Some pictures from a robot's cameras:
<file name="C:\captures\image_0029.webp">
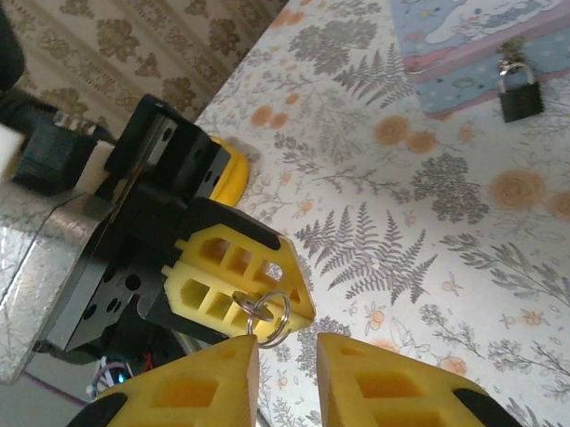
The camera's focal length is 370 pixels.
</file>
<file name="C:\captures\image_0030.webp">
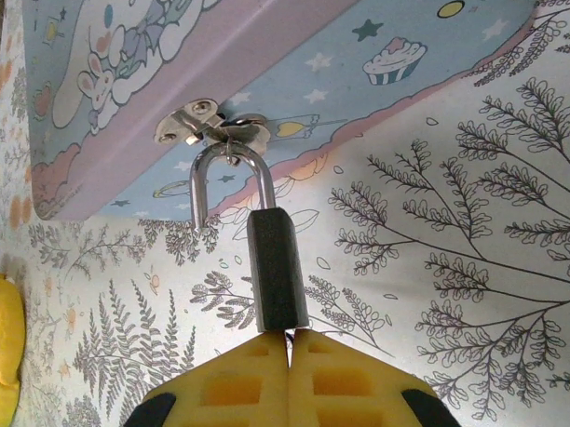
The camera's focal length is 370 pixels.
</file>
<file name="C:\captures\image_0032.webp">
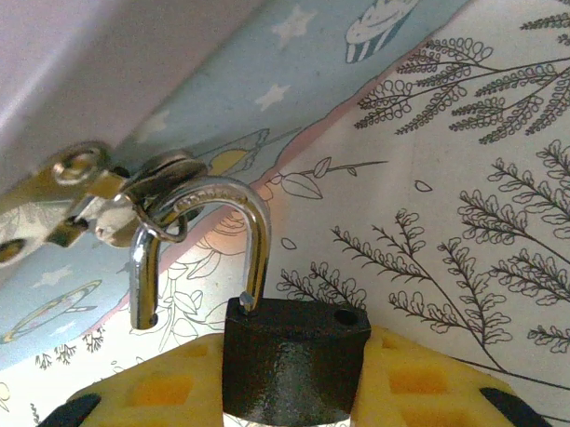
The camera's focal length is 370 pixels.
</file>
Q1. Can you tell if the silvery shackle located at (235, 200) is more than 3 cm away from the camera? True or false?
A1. true

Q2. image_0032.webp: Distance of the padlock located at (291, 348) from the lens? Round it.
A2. 8 cm

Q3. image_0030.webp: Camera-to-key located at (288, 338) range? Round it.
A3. 9 cm

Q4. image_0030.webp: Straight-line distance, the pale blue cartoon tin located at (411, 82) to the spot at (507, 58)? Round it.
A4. 3 cm

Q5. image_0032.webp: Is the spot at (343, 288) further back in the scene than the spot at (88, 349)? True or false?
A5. false

